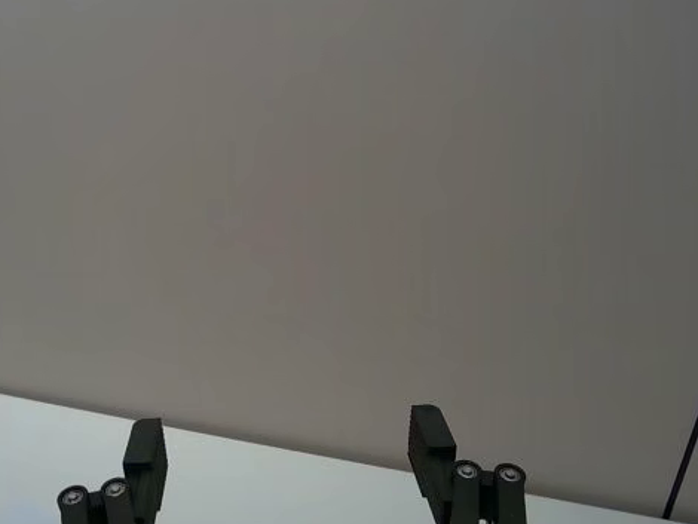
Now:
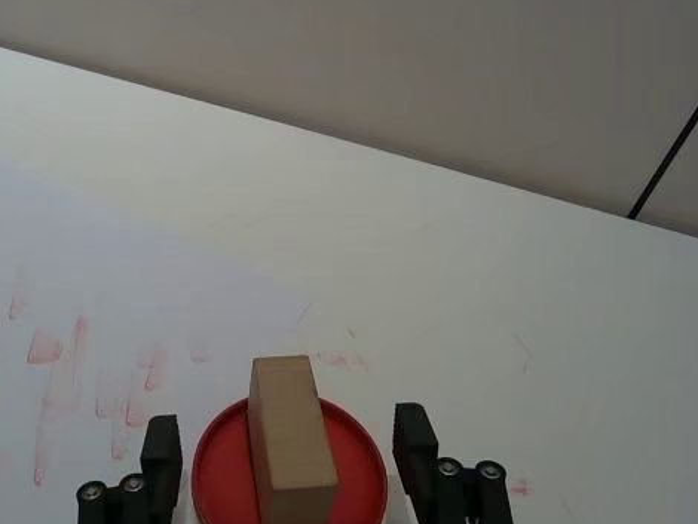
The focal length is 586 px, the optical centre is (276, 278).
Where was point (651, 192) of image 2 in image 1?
[677, 494]
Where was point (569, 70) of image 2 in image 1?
[579, 409]
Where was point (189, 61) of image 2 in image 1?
[262, 418]
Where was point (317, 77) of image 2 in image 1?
[372, 424]
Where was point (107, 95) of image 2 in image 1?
[208, 472]
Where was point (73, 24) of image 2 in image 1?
[163, 395]
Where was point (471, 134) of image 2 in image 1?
[508, 458]
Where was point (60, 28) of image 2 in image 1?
[152, 398]
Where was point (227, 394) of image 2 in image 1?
out of view
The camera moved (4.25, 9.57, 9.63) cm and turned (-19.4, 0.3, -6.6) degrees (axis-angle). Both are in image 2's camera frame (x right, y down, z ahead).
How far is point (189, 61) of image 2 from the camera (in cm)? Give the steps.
Same point in image 1: (262, 418)
Lens distortion: small
With the camera's turn undone = (262, 418) rotated by (19.4, -0.3, 6.6) degrees = (255, 215)
Disparity in y = 215 - 61 = 154 px
Pixels from centre = 215 - 278 = -63 px
Depth = (focal length · move down - pixels from centre · move ahead) / disparity = (586 · 9.57 - (-63) · 9.63) / 154 = (5608.02 - (-606.69)) / 154 = 6214.71 / 154 = 40.4 cm
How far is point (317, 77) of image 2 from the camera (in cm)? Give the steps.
Same point in image 1: (372, 424)
Lens distortion: small
With the camera's turn undone = (372, 424) rotated by (19.4, -0.3, 6.6) degrees = (361, 232)
Disparity in y = 232 - 77 = 155 px
Pixels from centre = 232 - 278 = -46 px
Depth = (focal length · move down - pixels from centre · move ahead) / disparity = (586 · 9.57 - (-46) · 9.63) / 155 = (5608.02 - (-442.98)) / 155 = 6051 / 155 = 39.0 cm
